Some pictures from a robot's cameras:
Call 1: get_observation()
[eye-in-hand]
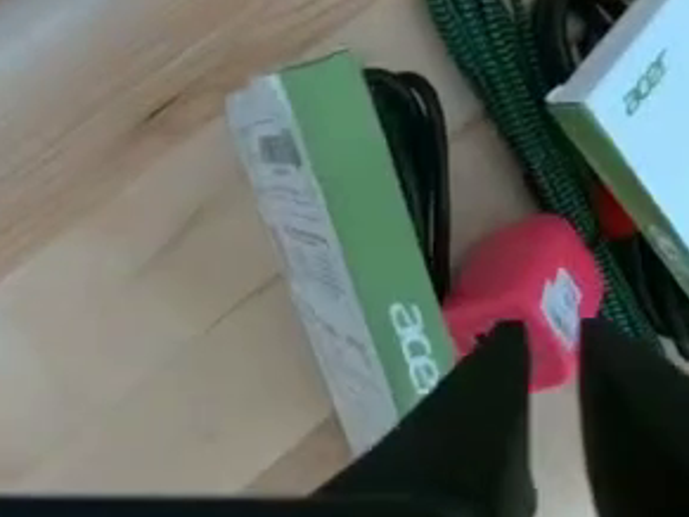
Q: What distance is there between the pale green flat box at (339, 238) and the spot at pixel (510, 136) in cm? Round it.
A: 11 centimeters.
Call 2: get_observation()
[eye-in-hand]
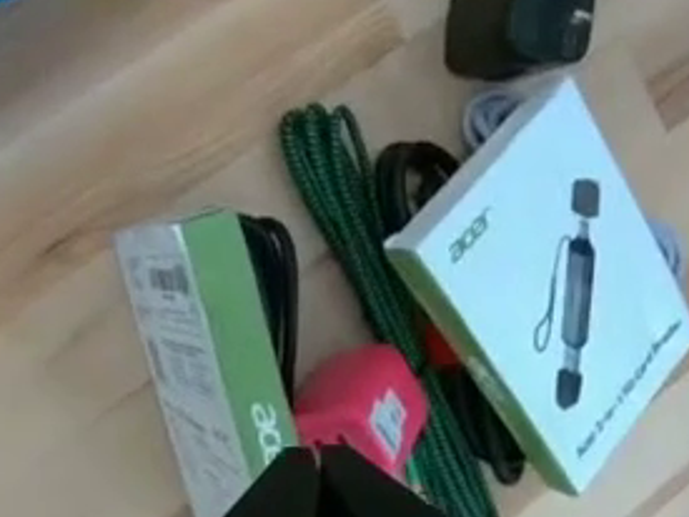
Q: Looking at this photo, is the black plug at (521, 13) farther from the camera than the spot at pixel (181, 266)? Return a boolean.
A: True
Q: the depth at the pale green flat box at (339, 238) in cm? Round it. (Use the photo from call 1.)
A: 14 centimeters.
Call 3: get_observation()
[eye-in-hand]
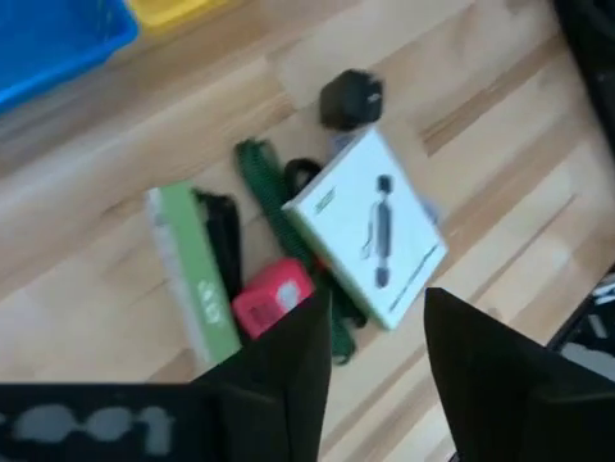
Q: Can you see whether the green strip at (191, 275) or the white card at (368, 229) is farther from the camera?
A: The white card.
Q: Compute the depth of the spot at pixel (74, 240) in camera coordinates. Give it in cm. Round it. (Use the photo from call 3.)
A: 26 centimeters.
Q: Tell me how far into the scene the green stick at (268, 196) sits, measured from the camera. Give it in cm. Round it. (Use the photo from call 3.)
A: 29 centimeters.
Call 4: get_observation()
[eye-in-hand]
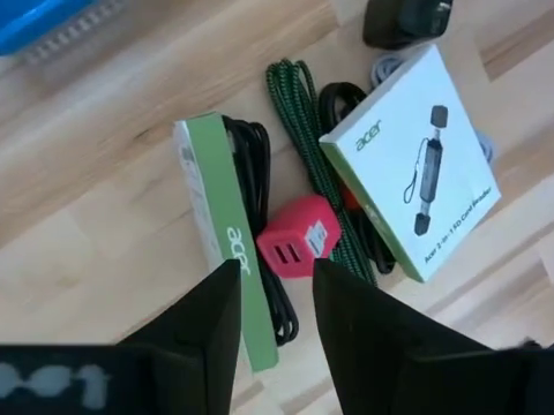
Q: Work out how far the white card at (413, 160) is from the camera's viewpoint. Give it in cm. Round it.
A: 22 centimeters.
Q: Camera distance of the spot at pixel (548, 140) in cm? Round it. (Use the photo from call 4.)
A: 30 centimeters.
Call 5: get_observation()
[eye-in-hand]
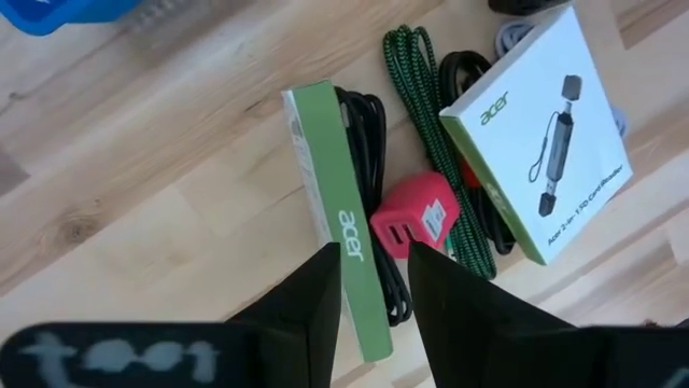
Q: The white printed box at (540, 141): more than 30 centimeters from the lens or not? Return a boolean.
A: False
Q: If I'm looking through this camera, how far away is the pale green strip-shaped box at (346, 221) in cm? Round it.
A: 13 centimeters.
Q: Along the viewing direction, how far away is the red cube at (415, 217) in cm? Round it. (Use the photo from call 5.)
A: 18 centimeters.
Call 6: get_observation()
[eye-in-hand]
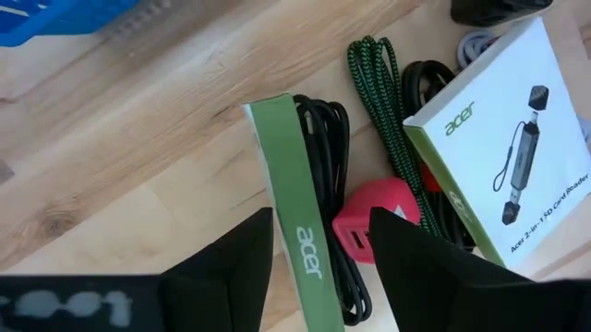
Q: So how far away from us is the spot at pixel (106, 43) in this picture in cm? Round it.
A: 17 centimeters.
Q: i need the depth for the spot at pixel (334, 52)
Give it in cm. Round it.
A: 18 centimeters.
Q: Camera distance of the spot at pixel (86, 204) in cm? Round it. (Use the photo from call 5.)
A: 20 centimeters.
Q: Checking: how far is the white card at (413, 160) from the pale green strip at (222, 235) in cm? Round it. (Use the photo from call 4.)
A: 13 centimeters.
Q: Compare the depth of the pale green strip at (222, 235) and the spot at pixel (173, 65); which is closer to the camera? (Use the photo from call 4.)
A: The pale green strip at (222, 235).
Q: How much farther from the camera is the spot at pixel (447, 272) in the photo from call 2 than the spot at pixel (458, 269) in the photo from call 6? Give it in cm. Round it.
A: 19 centimeters.
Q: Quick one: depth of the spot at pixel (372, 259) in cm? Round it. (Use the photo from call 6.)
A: 17 centimeters.
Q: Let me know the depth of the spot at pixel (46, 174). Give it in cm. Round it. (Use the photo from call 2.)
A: 25 centimeters.
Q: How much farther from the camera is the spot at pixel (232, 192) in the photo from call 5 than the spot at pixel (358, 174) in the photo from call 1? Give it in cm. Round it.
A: 7 centimeters.
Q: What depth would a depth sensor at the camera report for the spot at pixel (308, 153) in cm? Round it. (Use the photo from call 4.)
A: 24 centimeters.
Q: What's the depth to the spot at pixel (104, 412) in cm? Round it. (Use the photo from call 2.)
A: 26 centimeters.
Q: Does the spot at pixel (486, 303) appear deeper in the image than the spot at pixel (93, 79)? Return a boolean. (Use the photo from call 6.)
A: False
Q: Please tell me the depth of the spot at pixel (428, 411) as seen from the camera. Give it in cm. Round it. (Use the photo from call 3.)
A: 35 centimeters.
